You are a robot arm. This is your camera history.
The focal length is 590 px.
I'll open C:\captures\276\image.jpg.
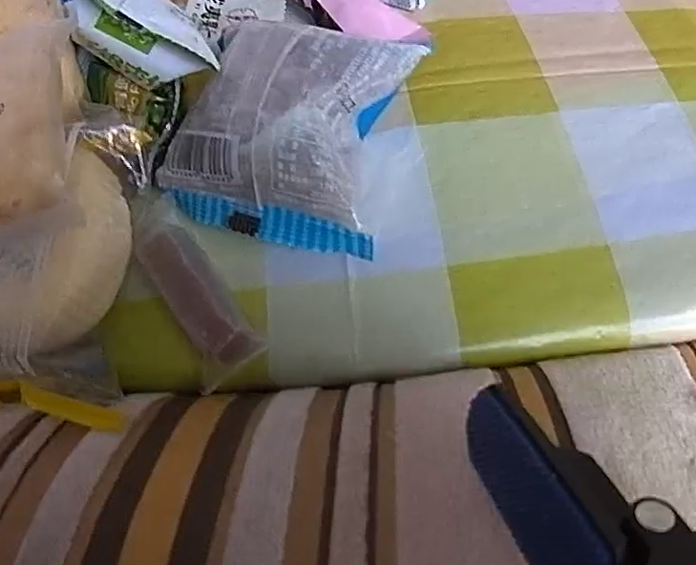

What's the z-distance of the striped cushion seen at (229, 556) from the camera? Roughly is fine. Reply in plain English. The range from the camera to the striped cushion seen at (229, 556) is 11 centimetres.
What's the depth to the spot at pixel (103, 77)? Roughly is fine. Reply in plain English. The spot at pixel (103, 77) lies at roughly 20 centimetres from the camera.
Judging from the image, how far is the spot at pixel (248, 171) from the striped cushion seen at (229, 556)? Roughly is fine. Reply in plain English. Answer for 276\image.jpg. The Euclidean distance from the spot at pixel (248, 171) to the striped cushion seen at (229, 556) measures 11 centimetres.
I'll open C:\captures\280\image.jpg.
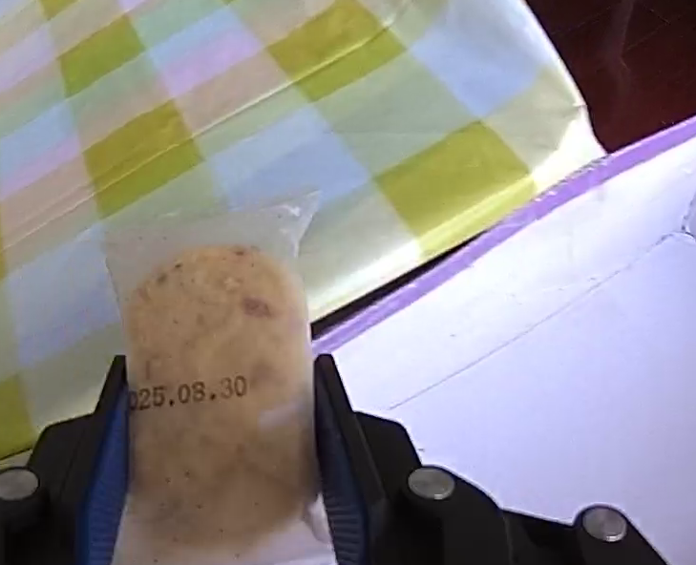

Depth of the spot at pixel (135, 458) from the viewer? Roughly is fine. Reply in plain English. The z-distance from the camera to the spot at pixel (135, 458) is 10 centimetres.
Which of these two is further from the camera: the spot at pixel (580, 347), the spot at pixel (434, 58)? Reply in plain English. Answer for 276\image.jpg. Of the spot at pixel (580, 347) and the spot at pixel (434, 58), the one farther from the camera is the spot at pixel (434, 58).
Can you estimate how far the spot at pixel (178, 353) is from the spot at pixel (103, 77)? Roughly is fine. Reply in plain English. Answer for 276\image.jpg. In the real scene, the spot at pixel (103, 77) and the spot at pixel (178, 353) are separated by 11 centimetres, point to point.
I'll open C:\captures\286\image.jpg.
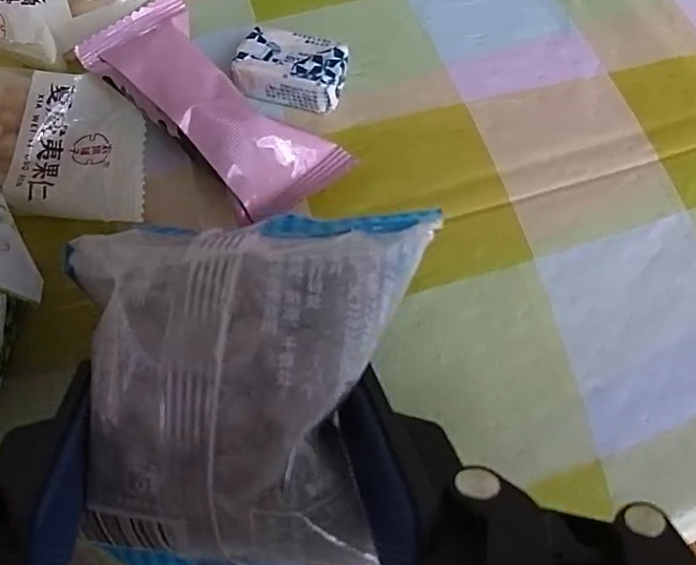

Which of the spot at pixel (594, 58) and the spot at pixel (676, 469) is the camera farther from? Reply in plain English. Of the pair the spot at pixel (594, 58) and the spot at pixel (676, 469), the one farther out is the spot at pixel (594, 58).
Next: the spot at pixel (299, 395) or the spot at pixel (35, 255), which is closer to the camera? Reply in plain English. Between the spot at pixel (299, 395) and the spot at pixel (35, 255), the one closer to the camera is the spot at pixel (299, 395).
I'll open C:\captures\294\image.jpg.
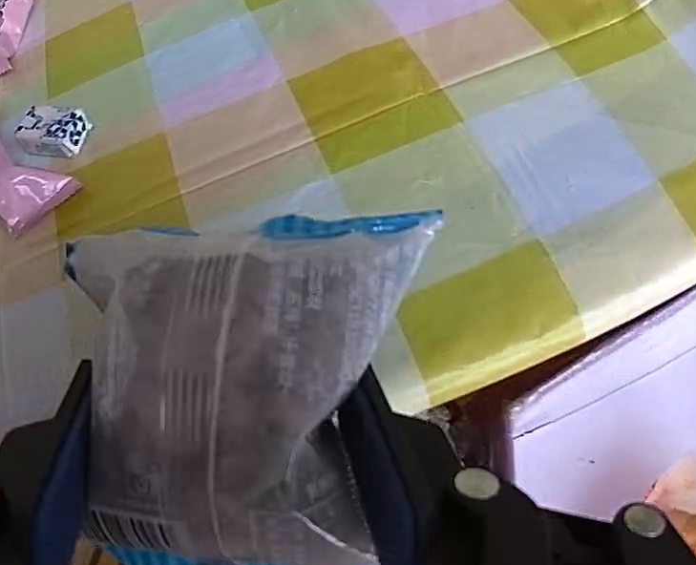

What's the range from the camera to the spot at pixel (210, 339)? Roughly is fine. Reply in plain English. In this image, the depth of the spot at pixel (210, 339) is roughly 10 centimetres.
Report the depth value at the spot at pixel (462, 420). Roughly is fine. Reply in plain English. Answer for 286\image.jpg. The image puts the spot at pixel (462, 420) at a depth of 14 centimetres.
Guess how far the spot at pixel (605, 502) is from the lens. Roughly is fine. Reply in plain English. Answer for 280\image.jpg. The spot at pixel (605, 502) lies at roughly 28 centimetres from the camera.
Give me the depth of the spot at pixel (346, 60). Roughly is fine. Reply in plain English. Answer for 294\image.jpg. The spot at pixel (346, 60) has a depth from the camera of 24 centimetres.
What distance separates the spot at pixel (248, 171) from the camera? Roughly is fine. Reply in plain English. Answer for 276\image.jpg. Seen from the camera, the spot at pixel (248, 171) lies at a depth of 17 centimetres.
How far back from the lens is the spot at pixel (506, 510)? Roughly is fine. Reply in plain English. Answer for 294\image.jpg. Relative to the camera, the spot at pixel (506, 510) sits at a depth of 8 centimetres.
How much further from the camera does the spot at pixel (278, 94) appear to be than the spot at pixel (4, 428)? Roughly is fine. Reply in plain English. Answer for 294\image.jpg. The range offset of the spot at pixel (278, 94) beyond the spot at pixel (4, 428) is 5 centimetres.
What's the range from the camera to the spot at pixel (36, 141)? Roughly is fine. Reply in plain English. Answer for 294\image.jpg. The spot at pixel (36, 141) lies at roughly 23 centimetres from the camera.
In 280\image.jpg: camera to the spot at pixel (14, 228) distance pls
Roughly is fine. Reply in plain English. The depth at the spot at pixel (14, 228) is 27 centimetres.
